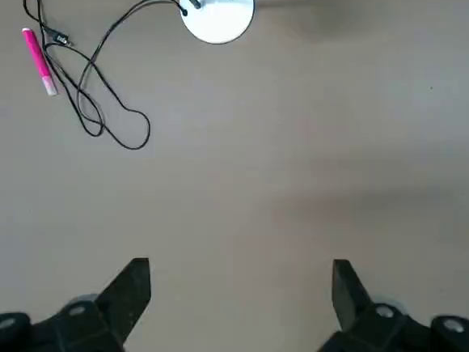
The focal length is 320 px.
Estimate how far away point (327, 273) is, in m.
0.639
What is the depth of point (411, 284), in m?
0.635
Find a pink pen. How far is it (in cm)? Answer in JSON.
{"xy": [39, 61], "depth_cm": 60.7}
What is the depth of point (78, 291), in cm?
66.0
